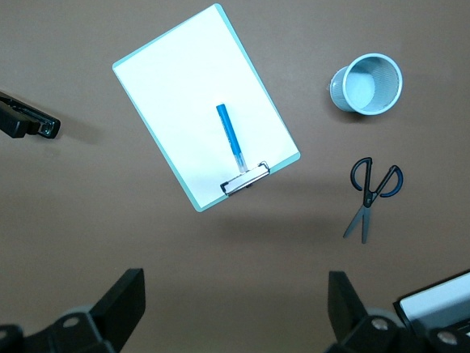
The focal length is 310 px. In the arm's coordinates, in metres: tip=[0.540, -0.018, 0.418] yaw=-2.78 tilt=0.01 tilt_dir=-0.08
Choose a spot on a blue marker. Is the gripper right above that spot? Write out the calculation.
Blue marker: pixel (222, 112)
Going straight down, the gripper lands at: (254, 172)
Gap right in the image: about -0.054 m
Gap up in the image: about 0.108 m
Image right, in the arm's axes = (cos(yaw), sin(yaw)) = (cos(-2.78), sin(-2.78)) = (-0.935, -0.354)
Image up, in the arm's axes = (-sin(yaw), cos(yaw)) = (0.354, -0.935)
Move = gap right * image right + gap up * image up = -0.054 * (-0.935, -0.354) + 0.108 * (0.354, -0.935) = (0.089, -0.082) m
Goal = tip + move = (0.540, -0.018) + (0.089, -0.082) = (0.629, -0.100) m
Distance to move = sqrt(0.089^2 + (-0.082)^2) = 0.121 m
Lined up (within 0.02 m)? 0.121 >= 0.02, so no
